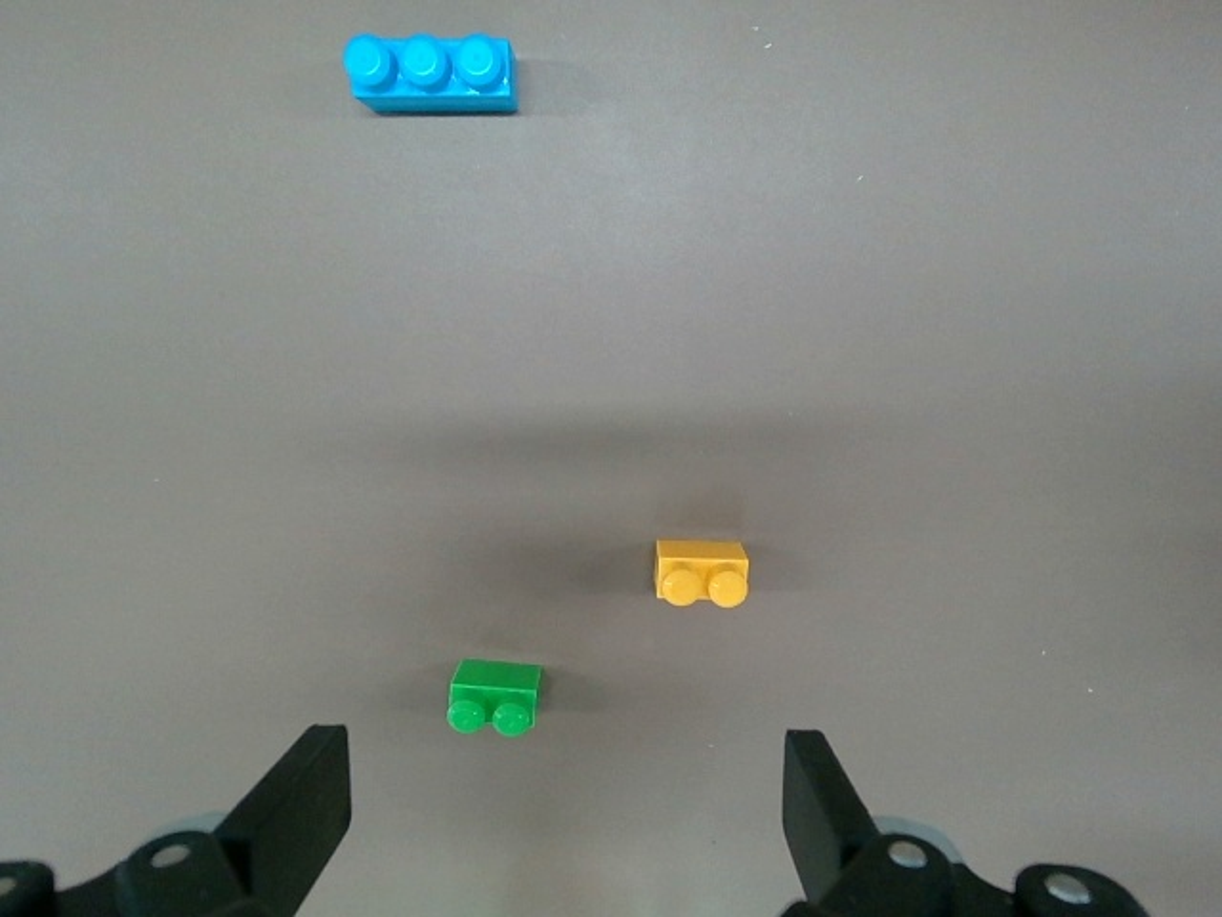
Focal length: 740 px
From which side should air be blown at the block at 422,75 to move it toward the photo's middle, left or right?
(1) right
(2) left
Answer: (2) left
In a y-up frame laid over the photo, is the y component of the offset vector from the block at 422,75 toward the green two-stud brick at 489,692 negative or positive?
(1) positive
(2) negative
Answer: (2) negative
